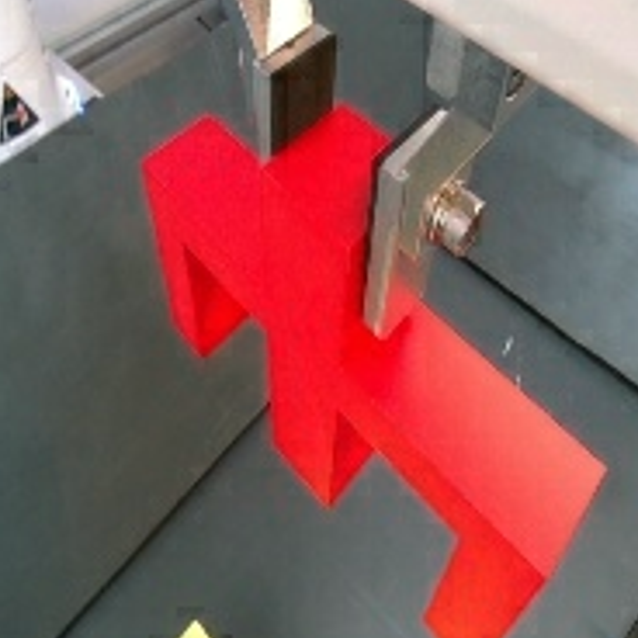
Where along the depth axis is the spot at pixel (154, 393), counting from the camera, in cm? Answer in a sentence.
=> Measured from the camera, the spot at pixel (154, 393) is 38.1cm away.
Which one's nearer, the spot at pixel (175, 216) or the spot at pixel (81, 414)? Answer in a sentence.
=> Between the spot at pixel (175, 216) and the spot at pixel (81, 414), the one that comes first in depth is the spot at pixel (175, 216).
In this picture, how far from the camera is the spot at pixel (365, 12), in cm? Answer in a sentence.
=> The camera sees the spot at pixel (365, 12) at a depth of 54.6cm.
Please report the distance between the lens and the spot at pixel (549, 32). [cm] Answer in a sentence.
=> In camera coordinates, the spot at pixel (549, 32) has a depth of 6.6cm.
